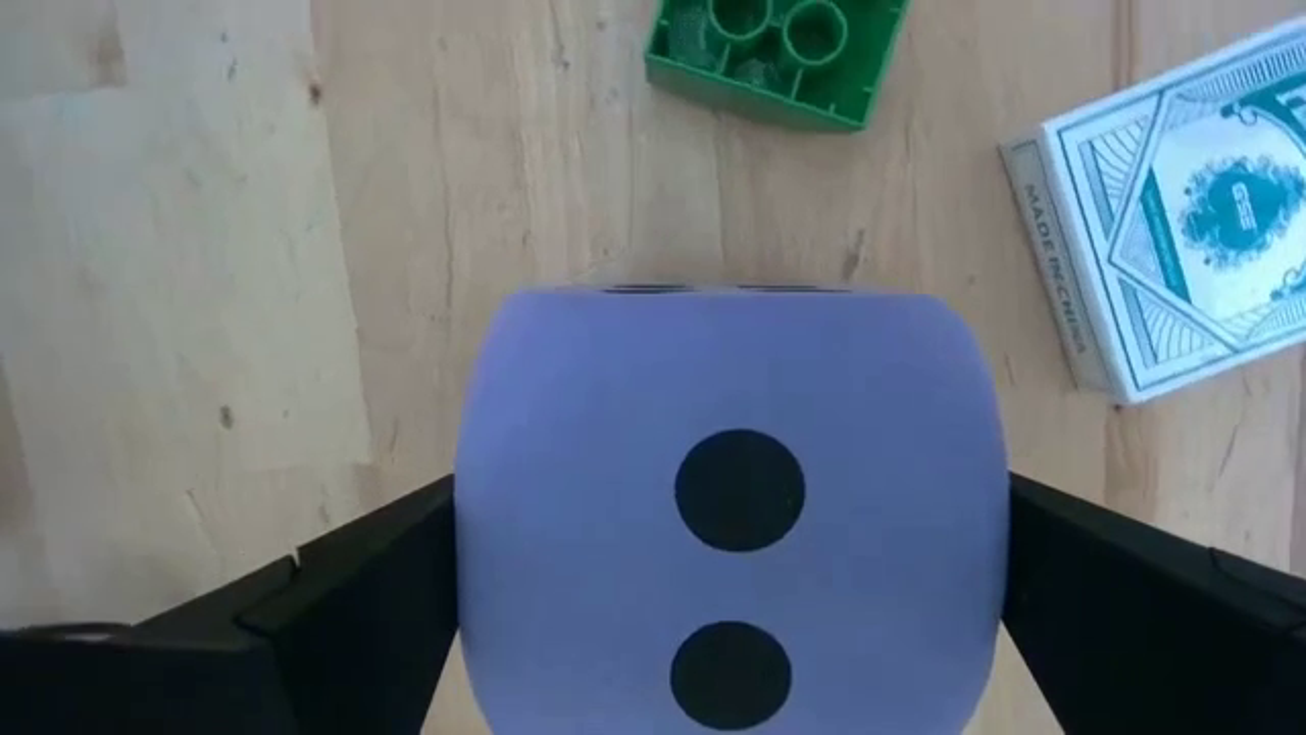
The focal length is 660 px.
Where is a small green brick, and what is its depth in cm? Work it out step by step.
Location: (776, 52)
Edges: (647, 66), (886, 66)
Apparent size = 886 - 647 = 239 px
Actual size ≈ 4.8 cm
Depth = focal length · actual size / apparent size = 660 · 4.8 / 239 = 13.3 cm
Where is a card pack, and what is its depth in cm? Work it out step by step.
Location: (1184, 205)
Edges: (1146, 82), (1252, 360)
Apparent size = √((1252 - 1146)² + (360 - 82)²) = 298 px
Actual size ≈ 6.5 cm
Depth = focal length · actual size / apparent size = 660 · 6.5 / 298 = 14.4 cm
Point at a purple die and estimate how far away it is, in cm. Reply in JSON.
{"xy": [733, 519], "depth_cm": 8.7}
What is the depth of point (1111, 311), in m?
0.14
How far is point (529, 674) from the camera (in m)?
0.09
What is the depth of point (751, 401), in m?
0.09
